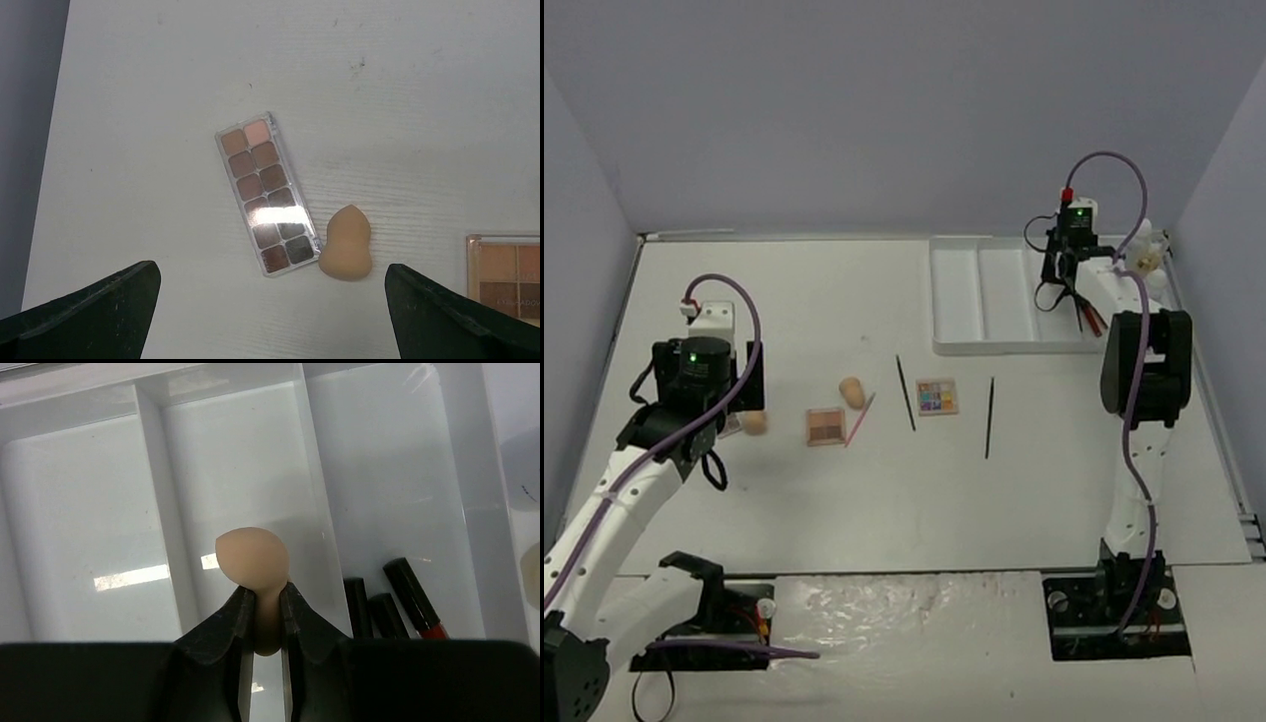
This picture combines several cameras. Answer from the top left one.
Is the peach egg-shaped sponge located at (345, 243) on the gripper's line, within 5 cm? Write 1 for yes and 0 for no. 0
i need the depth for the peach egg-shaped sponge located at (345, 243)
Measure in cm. ~27.3 cm.
